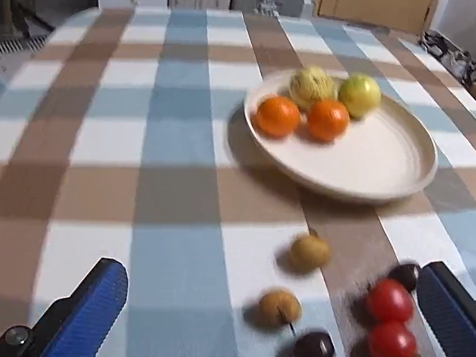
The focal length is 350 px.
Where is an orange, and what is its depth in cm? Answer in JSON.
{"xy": [329, 119], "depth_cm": 36.8}
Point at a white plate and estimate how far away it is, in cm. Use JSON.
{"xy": [385, 157], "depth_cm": 39.8}
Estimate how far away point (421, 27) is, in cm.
261.7
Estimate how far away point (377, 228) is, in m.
0.313
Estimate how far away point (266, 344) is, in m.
0.215
